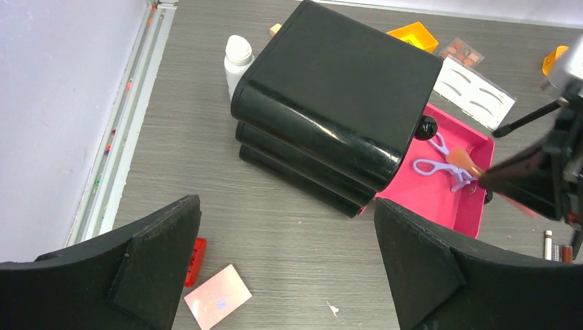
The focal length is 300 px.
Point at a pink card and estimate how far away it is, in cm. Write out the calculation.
Position in the image: (221, 293)
Opposite edges: (206, 282), (228, 314)
Apparent size = √((228 − 206)² + (314 − 282)²) = 39 px
Actual size ≈ 5.0 cm
Depth = focal length × actual size / apparent size = 300 × 5.0 / 39 = 38.5 cm
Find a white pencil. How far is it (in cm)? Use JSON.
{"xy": [547, 232], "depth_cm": 46.7}
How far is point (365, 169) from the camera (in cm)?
30.3
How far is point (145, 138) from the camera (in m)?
0.482
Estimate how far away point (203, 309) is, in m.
0.380
